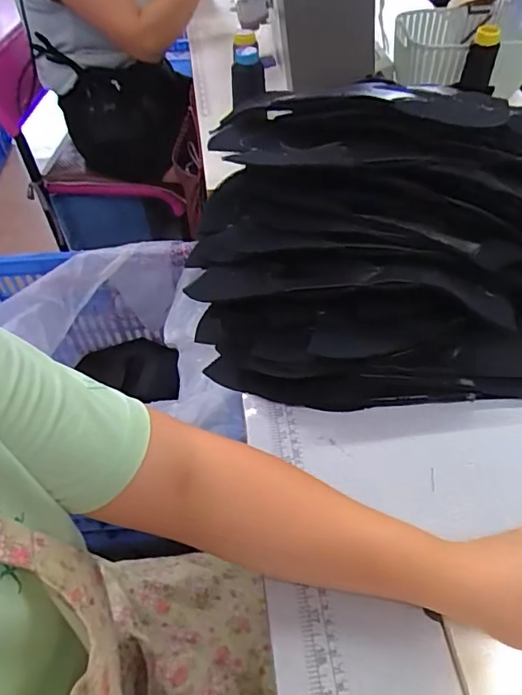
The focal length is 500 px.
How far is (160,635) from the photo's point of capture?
1.715ft

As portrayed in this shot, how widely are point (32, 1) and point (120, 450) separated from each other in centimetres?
94.6

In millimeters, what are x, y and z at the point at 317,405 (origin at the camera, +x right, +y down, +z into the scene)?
(55, 56, 485)

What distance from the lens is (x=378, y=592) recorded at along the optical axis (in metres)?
0.353

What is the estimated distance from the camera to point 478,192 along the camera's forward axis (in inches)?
17.88

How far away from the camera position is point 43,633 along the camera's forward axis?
0.302 meters

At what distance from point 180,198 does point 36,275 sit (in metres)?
0.421

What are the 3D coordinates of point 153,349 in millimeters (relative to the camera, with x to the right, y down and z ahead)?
(-207, 4, 973)

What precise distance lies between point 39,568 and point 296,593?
19.0 cm

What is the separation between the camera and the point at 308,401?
0.487 m

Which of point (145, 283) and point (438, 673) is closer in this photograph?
point (438, 673)

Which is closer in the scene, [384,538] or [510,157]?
[384,538]

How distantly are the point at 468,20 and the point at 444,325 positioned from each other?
0.678 m

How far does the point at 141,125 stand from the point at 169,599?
912mm

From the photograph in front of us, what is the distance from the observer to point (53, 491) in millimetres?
313

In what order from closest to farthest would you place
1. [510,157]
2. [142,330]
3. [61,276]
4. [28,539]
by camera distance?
[28,539], [510,157], [61,276], [142,330]

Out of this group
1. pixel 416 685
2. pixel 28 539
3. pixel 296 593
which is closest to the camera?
pixel 28 539

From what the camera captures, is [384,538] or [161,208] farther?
[161,208]

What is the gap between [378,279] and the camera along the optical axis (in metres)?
0.435

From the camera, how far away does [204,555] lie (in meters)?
0.613

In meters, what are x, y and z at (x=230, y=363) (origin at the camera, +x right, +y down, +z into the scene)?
(-0.030, 0.016, 0.501)

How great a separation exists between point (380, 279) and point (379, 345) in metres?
0.058

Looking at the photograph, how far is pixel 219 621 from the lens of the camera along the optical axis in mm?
557
